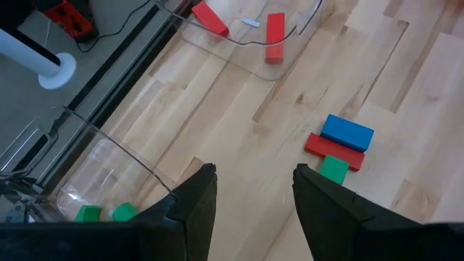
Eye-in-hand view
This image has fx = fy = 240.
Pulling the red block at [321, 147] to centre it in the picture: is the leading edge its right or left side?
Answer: Left.
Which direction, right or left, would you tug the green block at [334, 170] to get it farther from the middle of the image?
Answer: Right.
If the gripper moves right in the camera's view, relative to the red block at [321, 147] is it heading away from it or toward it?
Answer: Toward it.
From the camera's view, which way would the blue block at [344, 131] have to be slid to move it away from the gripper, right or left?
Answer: Right.
